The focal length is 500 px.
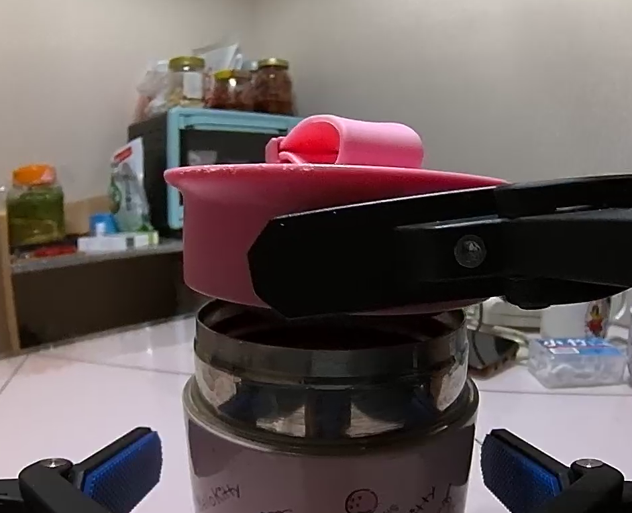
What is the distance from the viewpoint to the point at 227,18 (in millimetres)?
1472

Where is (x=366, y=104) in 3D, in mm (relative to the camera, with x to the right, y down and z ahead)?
(128, -392, 1250)

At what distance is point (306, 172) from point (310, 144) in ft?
0.136

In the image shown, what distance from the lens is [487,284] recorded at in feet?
0.241

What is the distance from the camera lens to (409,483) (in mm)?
102

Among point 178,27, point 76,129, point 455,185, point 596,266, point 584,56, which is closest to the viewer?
point 596,266

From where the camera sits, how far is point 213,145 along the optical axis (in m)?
1.180

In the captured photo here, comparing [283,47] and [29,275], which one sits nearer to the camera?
[29,275]

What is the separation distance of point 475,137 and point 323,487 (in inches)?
41.69

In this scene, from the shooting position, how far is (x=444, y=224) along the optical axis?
0.075m

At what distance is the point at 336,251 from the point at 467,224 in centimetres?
2.2

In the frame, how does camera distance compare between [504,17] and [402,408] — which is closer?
[402,408]

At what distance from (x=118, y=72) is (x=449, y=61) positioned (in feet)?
2.829

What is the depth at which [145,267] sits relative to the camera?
1.259m

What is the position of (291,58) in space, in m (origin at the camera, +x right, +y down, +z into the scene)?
(-0.073, -0.594, 1.422)

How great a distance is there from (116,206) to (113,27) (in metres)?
0.531

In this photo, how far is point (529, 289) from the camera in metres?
0.071

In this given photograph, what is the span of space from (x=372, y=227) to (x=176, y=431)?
0.289m

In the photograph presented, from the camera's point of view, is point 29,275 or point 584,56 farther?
point 29,275

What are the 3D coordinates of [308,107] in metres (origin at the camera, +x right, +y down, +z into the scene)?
(-0.020, -0.423, 1.386)

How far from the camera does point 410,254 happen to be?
0.077m

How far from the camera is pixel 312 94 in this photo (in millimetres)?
1371

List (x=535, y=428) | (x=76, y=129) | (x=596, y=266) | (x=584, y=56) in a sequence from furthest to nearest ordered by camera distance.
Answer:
(x=76, y=129) → (x=584, y=56) → (x=535, y=428) → (x=596, y=266)
